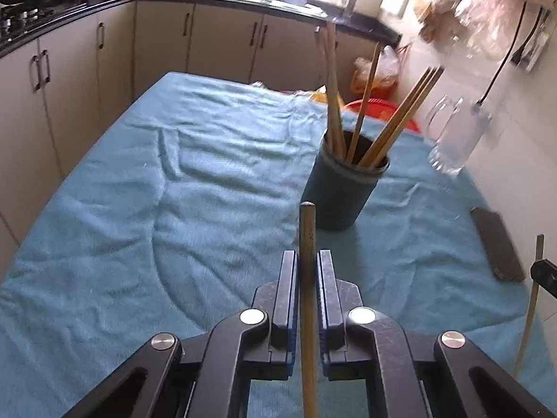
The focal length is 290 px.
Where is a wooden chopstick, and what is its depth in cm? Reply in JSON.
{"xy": [374, 70], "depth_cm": 35.0}
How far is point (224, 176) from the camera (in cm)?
37.2
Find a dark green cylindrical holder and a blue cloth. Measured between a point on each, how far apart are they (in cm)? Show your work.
Dark green cylindrical holder: at (339, 187), depth ≈ 31.1 cm
Blue cloth: at (164, 232), depth ≈ 28.0 cm
Difference in the image plane ≈ 19.3 cm
Depth difference = 31.1 - 28.0 = 3.1 cm
Total distance = √(difference in the image plane² + depth difference²) = √(19.3² + 3.1²) = 19.5 cm
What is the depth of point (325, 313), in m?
0.085
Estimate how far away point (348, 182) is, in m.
0.304
